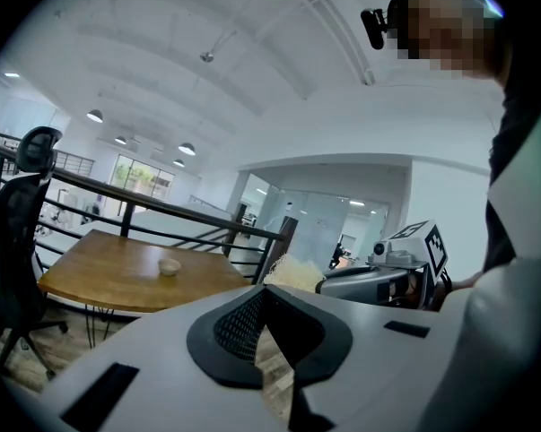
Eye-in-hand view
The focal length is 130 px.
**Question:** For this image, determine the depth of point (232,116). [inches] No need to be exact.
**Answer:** 131 in

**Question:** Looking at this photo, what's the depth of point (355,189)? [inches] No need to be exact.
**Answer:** 111 in

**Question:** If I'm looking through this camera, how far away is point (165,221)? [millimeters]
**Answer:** 1978 mm

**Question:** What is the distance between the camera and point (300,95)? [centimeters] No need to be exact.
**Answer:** 204 cm

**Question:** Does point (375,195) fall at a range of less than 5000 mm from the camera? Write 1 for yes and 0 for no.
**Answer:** 1

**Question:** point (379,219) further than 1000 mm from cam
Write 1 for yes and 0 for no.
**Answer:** 1

